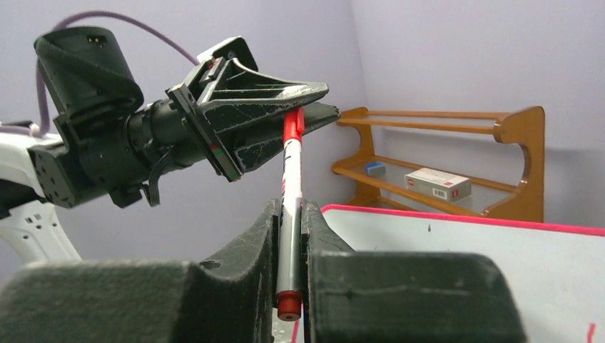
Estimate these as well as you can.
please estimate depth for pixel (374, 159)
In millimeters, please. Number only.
933

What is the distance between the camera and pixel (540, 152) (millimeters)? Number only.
496

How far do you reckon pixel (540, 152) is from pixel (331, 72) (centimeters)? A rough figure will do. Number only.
55

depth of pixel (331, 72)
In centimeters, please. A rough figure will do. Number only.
87

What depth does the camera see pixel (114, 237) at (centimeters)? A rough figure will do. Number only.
71

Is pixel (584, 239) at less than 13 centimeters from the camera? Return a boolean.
false

